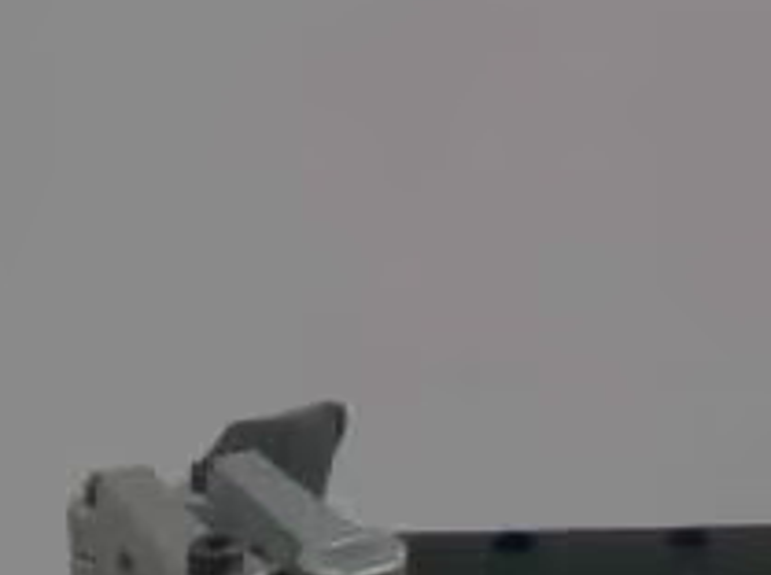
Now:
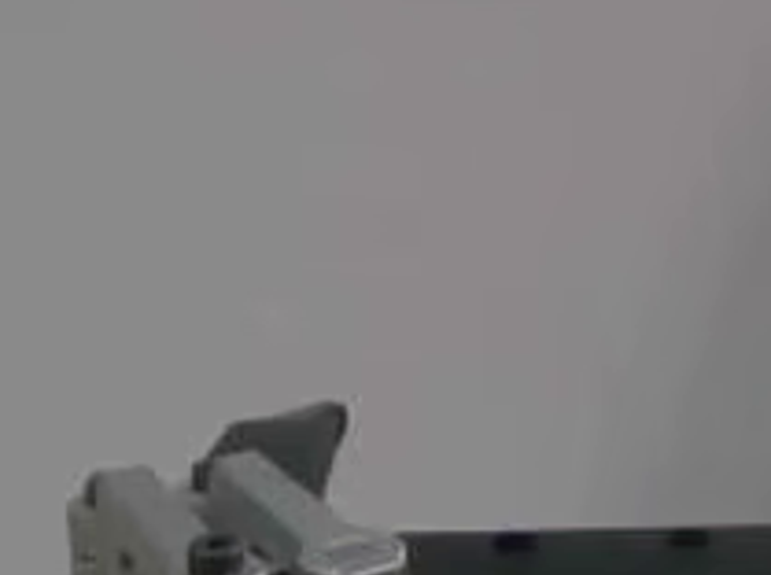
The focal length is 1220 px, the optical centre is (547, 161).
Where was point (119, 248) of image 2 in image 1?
[406, 379]
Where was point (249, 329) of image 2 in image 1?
[543, 464]
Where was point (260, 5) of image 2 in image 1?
[542, 111]
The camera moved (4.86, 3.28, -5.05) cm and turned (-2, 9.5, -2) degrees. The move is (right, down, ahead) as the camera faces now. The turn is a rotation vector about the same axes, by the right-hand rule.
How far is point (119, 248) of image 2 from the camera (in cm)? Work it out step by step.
Same point in image 1: (406, 379)
Lens distortion: small
Corrected for the turn = (406, 379) rotated by (2, -9.5, 2) degrees = (189, 333)
Shift in y = 333 − 248 = 85 px
Pixels from centre = 333 − 161 = 172 px
Depth = (focal length × move down − pixels from centre × move ahead) ÷ shift = (1220 × 3.28 − 172 × (-5.05)) ÷ 85 = (4001.6 − (-868.6)) ÷ 85 = 4870.2 ÷ 85 = 57.3 cm
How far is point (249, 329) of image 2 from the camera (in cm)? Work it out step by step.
Same point in image 1: (543, 464)
Lens distortion: small
Corrected for the turn = (543, 464) rotated by (2, -9.5, 2) degrees = (330, 419)
Shift in y = 419 − 329 = 90 px
Pixels from centre = 419 − 161 = 258 px
Depth = (focal length × move down − pixels from centre × move ahead) ÷ shift = (1220 × 3.28 − 258 × (-5.05)) ÷ 90 = (4001.6 − (-1302.9)) ÷ 90 = 5304.5 ÷ 90 = 58.9 cm
